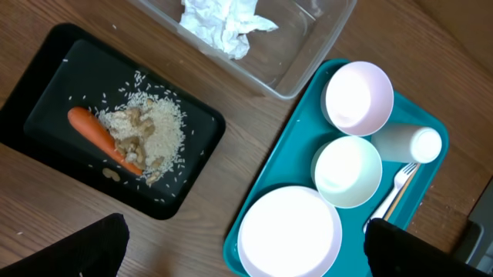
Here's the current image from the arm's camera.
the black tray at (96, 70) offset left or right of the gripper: 22.7 cm to the left.
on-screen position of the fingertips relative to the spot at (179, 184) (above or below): Below.
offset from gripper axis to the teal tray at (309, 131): 10.9 cm to the right / 11.0 cm down.
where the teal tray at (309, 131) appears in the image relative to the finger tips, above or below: Above.
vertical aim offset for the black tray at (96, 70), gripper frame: 0.1 cm up.
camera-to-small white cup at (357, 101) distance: 43.8 cm.
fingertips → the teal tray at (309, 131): 36.6 cm.
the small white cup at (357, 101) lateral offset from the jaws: 19.3 cm to the right.
